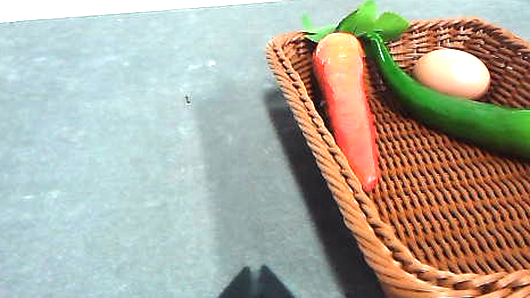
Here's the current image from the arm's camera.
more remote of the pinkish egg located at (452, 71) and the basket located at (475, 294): the pinkish egg
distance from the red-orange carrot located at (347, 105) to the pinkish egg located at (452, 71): 11 cm
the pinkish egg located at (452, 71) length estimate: 6 cm
